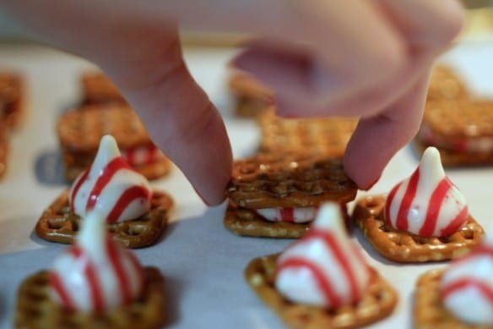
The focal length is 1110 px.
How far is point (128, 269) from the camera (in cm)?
23.4
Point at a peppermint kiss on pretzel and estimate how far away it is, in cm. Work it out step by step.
Position in the image: (89, 294)
Edge pixels: (15, 320), (159, 272)
Apparent size = √((159 - 15)² + (320 - 272)²) = 152 px
Actual size ≈ 3.1 cm
Depth = focal length × actual size / apparent size = 1110 × 3.1 / 152 = 22.6 cm
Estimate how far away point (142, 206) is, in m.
0.28
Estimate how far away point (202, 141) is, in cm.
25.9
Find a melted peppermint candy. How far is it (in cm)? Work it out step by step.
Position in the image: (323, 265)
Edge pixels: (307, 304), (340, 210)
Apparent size = √((340 - 307)² + (304 - 210)²) = 100 px
Actual size ≈ 2.1 cm
Depth = focal length × actual size / apparent size = 1110 × 2.1 / 100 = 23.3 cm
